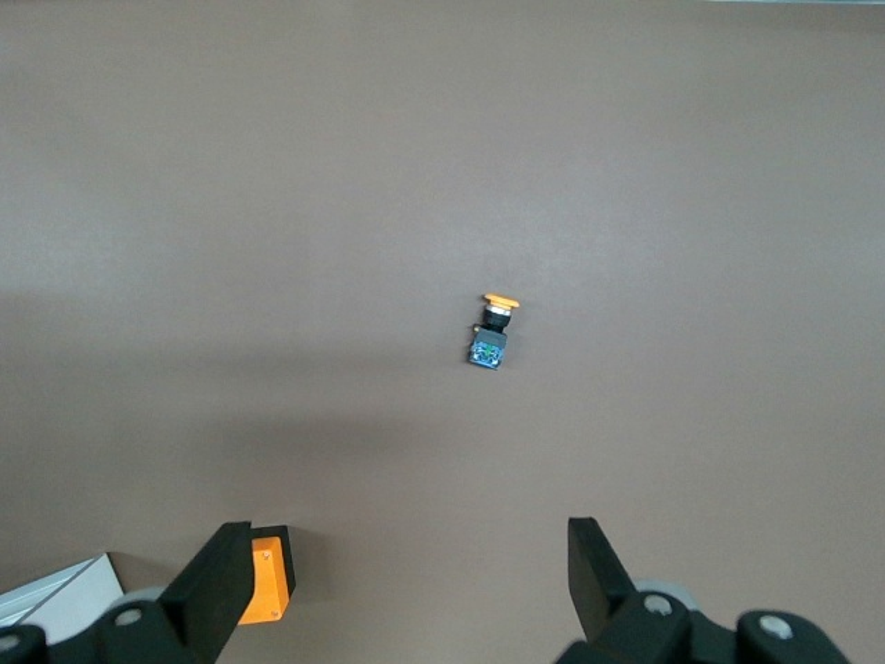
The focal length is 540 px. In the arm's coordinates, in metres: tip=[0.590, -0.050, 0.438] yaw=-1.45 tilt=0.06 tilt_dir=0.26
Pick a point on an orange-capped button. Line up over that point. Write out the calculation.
Orange-capped button: pixel (488, 338)
Where the gripper would land: (436, 366)
Error right in the picture ≈ 0.057 m
Error up in the picture ≈ 0.032 m
Picture right, in the arm's axes = (cos(yaw), sin(yaw)) = (cos(-1.45), sin(-1.45)) = (0.121, -0.993)
Picture up, in the arm's axes = (-sin(yaw), cos(yaw)) = (0.993, 0.121)
Move = error right × picture right + error up × picture up = 0.057 × (0.121, -0.993) + 0.032 × (0.993, 0.121) = (0.039, -0.053) m
Target = tip + move = (0.590, -0.050) + (0.039, -0.053) = (0.629, -0.103) m
Distance to move = √(0.039² + (-0.053)²) = 0.066 m
Lined up to begin with (within 0.02 m)? 0.066 ≥ 0.02, so no
